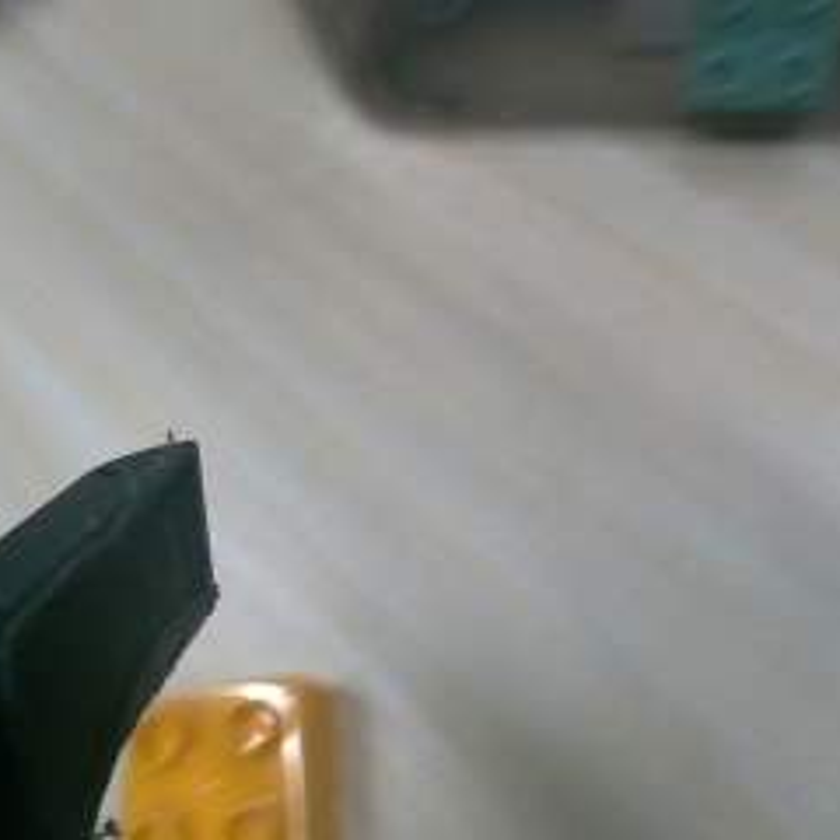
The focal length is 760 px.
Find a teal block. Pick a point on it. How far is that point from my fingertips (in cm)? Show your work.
Where the fingertips would meet: at (545, 464), depth ~ 11.2 cm
Teal block: at (768, 43), depth ~ 16.7 cm
Forward = object depth - fingertip depth = 16.7 - 11.2 = 5.5 cm
Right of the fingertips ~ 5.4 cm
Down from the fingertips ~ -9.0 cm
Distance = sqrt(forward**2 + right**2 + down**2) = sqrt(5.5**2 + 5.4**2 + (-9.0)**2) = 11.8 cm
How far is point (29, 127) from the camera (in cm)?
23.3
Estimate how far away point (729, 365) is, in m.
0.165
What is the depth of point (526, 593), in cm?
15.0
